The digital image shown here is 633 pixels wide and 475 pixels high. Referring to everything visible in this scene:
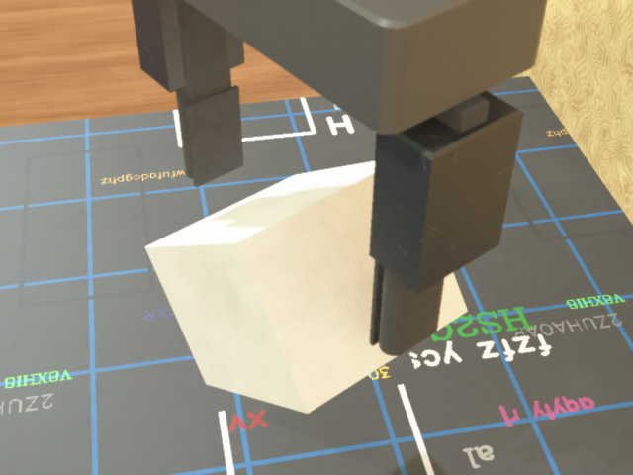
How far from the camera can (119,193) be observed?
1.553 feet

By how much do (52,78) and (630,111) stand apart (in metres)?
0.61

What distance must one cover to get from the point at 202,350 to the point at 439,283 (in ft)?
0.34

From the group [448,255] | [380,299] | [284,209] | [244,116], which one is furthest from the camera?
[244,116]

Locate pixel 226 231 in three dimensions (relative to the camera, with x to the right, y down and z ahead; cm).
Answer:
(-2.9, -0.2, 28.7)

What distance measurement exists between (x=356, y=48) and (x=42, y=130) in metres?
0.36

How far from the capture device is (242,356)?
0.960ft

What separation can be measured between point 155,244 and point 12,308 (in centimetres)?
12.6

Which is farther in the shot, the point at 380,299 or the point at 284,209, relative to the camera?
the point at 284,209

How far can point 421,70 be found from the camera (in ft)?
0.62

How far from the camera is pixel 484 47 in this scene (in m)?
0.20

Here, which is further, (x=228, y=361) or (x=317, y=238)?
(x=228, y=361)

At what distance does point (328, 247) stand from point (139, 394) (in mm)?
141

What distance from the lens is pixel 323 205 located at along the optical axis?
274 millimetres

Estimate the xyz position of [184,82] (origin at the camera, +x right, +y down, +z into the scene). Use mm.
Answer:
(-43, -51, 299)

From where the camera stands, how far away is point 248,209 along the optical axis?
0.31 metres

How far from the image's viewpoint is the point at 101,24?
2.843 ft

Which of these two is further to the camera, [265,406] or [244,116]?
[244,116]

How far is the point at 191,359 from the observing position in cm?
39.0

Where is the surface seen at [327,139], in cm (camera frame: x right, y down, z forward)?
(0.6, -5.5, 51.2)

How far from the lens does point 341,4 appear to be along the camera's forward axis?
185mm

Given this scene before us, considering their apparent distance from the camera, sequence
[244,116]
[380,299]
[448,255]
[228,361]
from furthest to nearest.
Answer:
[244,116] > [228,361] > [380,299] > [448,255]

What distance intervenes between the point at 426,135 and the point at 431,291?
0.06 metres
